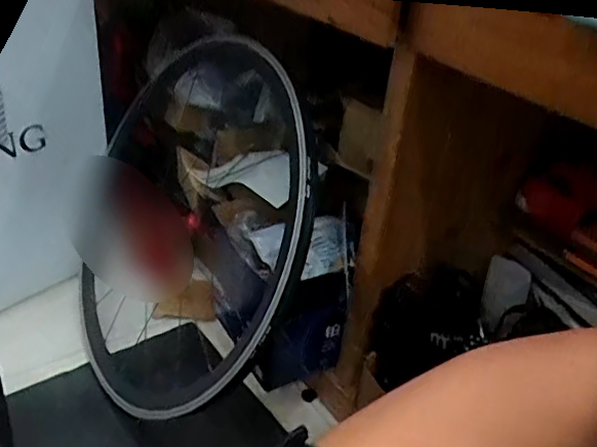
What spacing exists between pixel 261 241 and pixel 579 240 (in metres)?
0.437

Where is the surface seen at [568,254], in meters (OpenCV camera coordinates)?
(0.351, 0.041, 0.757)

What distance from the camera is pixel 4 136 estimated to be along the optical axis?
40.93 inches

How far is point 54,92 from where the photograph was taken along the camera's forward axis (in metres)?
1.085

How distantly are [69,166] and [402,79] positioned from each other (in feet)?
2.463

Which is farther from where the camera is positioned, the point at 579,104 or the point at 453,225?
the point at 453,225

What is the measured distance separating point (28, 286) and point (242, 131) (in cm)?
54.7

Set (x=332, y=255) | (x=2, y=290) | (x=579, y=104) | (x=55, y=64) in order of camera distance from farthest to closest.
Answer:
(x=2, y=290), (x=55, y=64), (x=332, y=255), (x=579, y=104)

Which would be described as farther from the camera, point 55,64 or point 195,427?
point 55,64

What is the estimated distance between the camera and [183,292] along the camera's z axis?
1193 millimetres

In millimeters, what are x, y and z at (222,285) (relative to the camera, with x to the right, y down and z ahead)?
(-131, 107, 1002)

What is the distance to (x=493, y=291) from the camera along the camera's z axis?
36.91 inches

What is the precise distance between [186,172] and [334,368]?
16.51 inches

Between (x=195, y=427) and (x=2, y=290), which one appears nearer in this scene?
(x=195, y=427)

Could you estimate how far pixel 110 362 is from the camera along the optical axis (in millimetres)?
1024

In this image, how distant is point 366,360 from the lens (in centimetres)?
87.1

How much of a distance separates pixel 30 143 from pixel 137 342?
1.394 feet

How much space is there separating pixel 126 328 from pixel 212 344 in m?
0.173

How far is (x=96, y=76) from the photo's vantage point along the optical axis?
1.132 m

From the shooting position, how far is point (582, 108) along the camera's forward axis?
1.276ft

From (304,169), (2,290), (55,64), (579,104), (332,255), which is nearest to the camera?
(579,104)

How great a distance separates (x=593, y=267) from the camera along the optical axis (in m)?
0.739

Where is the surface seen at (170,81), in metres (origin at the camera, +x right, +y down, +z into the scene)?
(-0.238, -0.264, 1.086)
